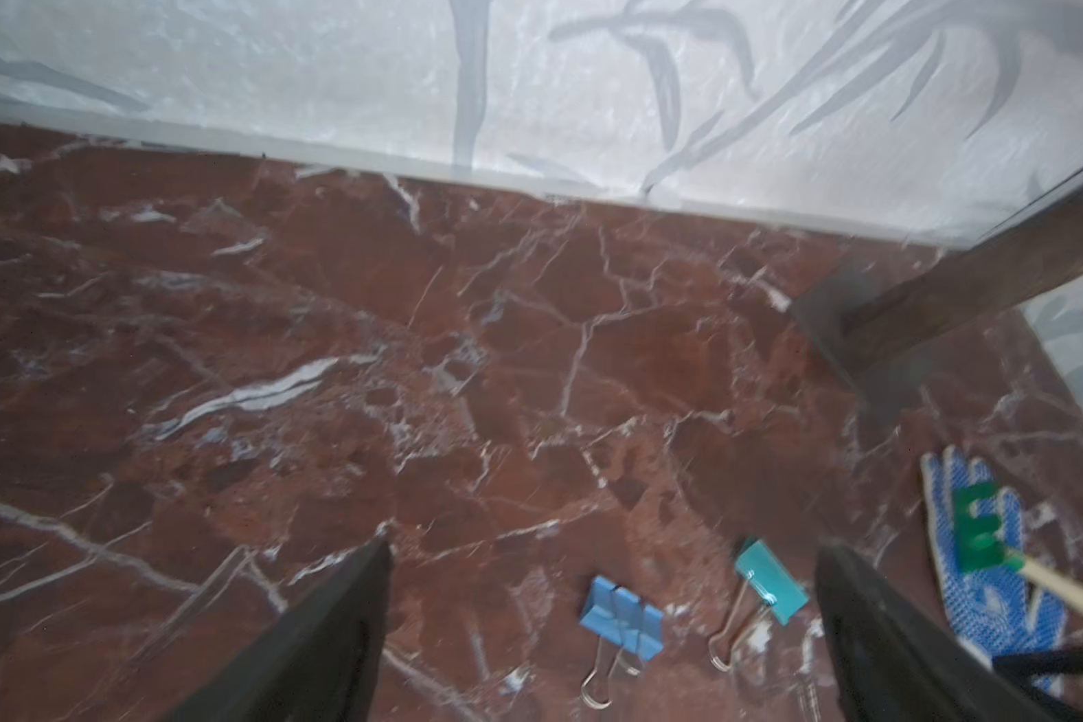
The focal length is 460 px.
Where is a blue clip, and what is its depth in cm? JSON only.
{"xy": [618, 617], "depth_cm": 29.0}
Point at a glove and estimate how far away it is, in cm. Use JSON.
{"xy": [1002, 620], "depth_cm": 39.4}
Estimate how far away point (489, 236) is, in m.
0.414
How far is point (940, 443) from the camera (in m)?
0.480
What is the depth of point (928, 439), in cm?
47.7
